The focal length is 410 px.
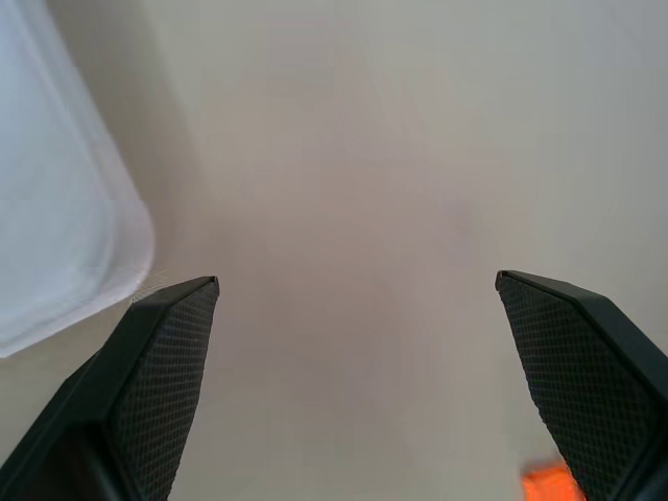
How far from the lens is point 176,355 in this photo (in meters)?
0.07

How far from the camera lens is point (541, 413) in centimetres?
8.3

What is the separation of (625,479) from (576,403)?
0.041 feet

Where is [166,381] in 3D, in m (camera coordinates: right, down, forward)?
(-0.028, 0.023, 0.070)

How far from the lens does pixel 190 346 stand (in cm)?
8.3

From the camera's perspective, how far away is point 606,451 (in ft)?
0.21

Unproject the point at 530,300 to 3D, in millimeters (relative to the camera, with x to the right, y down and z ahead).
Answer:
(43, 11, 86)

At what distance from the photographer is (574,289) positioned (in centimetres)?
7.9

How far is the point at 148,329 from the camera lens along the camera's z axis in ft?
0.22

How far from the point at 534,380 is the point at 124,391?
7.7 centimetres

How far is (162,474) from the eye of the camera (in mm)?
68

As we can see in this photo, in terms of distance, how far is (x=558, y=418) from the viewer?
2.98 inches

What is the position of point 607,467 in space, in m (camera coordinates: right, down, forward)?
(0.044, 0.034, 0.064)

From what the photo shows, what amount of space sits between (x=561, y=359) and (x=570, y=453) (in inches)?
0.65

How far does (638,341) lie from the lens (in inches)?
2.52
